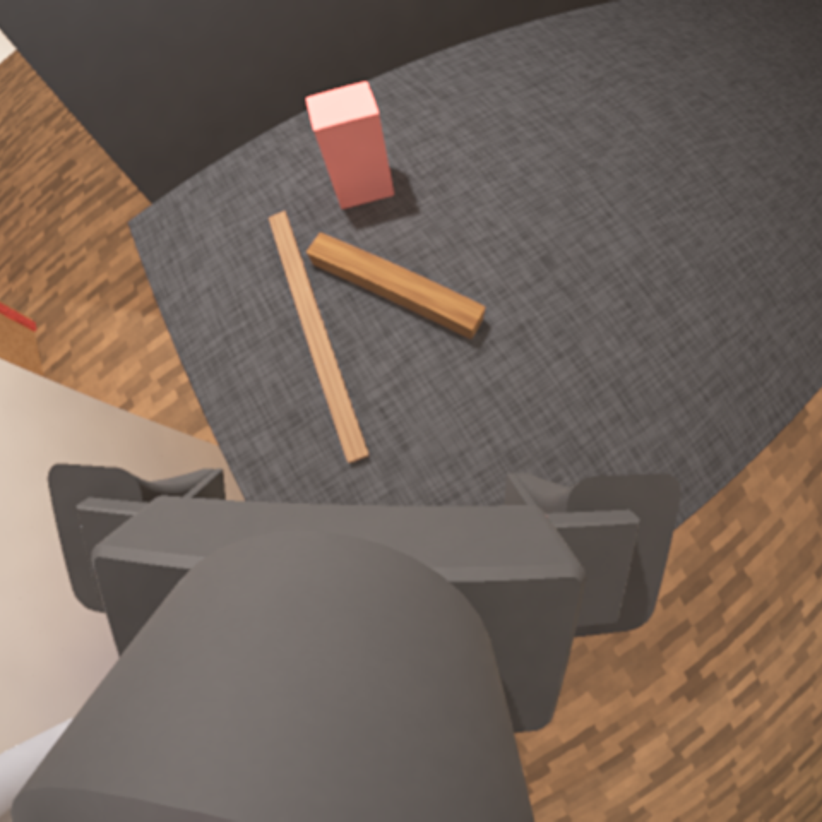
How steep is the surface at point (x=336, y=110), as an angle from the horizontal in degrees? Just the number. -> 0
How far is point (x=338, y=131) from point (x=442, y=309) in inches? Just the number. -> 7
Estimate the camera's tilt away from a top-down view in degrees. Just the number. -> 14
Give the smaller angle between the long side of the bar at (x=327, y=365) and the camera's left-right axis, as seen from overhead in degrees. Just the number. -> 70
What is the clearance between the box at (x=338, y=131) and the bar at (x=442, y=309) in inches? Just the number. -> 2
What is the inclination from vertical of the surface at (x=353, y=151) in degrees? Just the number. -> 0
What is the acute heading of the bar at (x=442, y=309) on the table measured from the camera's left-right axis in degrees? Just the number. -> 30
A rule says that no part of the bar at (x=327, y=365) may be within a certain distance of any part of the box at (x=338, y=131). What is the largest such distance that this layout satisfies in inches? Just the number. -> 2
